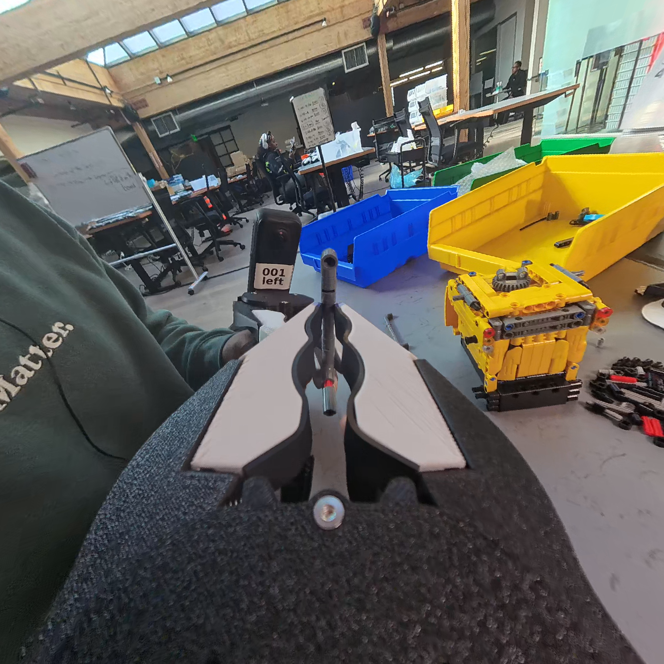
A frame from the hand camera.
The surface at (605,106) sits 385.8 centimetres from the camera.
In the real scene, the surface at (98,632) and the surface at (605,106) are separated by 625.8 centimetres, point to point.
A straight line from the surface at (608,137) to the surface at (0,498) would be 97.4 centimetres long.
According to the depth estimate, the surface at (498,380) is 25.0 centimetres from the camera.
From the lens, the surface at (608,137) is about 56.2 centimetres away.
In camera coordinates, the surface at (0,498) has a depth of 15.4 centimetres.
